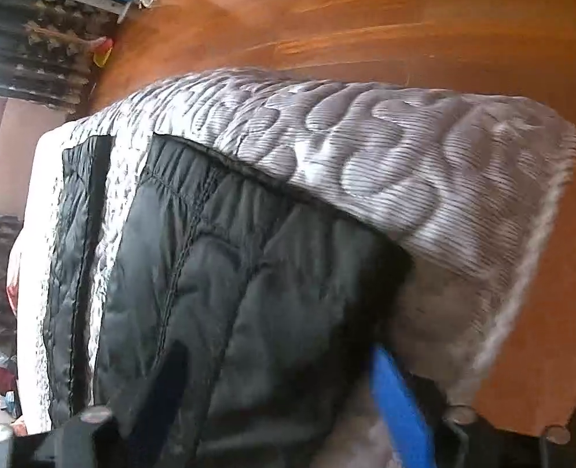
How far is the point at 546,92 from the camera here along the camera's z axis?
465mm

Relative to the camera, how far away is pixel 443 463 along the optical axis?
6.3 cm

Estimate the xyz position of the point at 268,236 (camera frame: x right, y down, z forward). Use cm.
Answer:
(-0.8, 0.1, 15.2)

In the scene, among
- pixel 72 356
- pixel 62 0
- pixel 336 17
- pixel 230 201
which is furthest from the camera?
pixel 62 0

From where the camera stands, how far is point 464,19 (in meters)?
0.58

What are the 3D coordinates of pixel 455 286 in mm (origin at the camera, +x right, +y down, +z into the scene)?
(58, 17, 112)

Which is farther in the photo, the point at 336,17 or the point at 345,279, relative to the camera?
the point at 336,17

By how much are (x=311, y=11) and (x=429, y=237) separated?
1.01 m

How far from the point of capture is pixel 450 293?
0.370ft

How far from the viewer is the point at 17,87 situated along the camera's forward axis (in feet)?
7.13

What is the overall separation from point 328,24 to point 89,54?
9.142 ft

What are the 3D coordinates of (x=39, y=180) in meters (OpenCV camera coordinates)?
(-0.774, -0.182, 0.906)

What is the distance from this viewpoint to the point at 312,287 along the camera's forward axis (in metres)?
0.13

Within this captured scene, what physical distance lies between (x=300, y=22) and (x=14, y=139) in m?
2.85

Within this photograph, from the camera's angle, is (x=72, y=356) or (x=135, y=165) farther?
(x=72, y=356)

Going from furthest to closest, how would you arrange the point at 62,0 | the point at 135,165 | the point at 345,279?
the point at 62,0
the point at 135,165
the point at 345,279

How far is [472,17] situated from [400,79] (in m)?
0.22

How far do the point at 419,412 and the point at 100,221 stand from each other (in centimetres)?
35.8

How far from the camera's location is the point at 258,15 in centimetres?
106.7

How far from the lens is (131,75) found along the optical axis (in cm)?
193.6

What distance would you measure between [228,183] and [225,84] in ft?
0.34

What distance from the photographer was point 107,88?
2.28m

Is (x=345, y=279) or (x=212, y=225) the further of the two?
(x=212, y=225)
